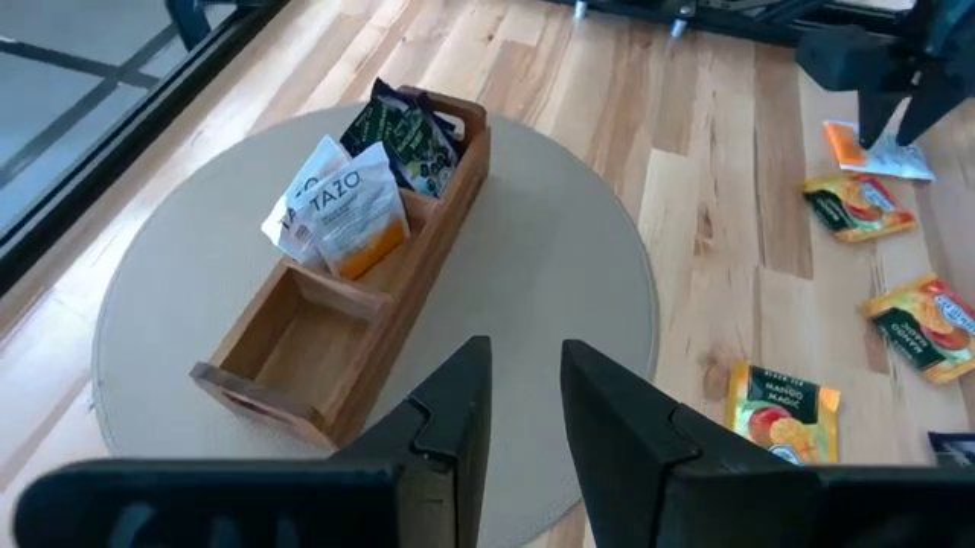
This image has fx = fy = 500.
the tray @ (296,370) vertical displacement from fingertip boresight, wrist camera: down: 100 mm
pre-approach TCP alignment for the dark packet @ (949,443): right: 266 mm, then down: 139 mm
gripper advance to level with the dark packet @ (949,443): 148 mm
tool tip to the orange packet @ (855,206) along axis: 298 mm
fingertip approach offset of the tray: 166 mm
lateral gap from the gripper to the orange packet @ (855,206): right: 285 mm
